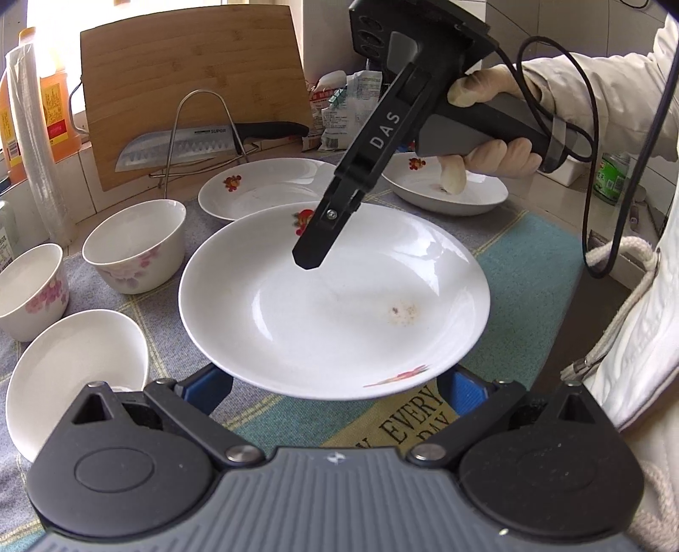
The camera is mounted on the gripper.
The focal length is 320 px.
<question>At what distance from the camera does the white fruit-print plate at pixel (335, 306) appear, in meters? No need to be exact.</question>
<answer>0.19 meters</answer>
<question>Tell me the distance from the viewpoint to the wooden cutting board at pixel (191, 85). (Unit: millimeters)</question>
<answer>346 millimeters</answer>
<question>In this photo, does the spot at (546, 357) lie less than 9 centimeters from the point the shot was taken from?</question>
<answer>no</answer>
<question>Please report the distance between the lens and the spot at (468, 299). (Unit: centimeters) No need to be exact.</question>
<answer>17 centimeters</answer>
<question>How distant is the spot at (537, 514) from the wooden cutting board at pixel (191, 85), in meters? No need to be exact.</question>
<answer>0.51 meters</answer>
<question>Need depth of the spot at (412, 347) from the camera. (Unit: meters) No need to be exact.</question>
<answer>0.17 meters</answer>
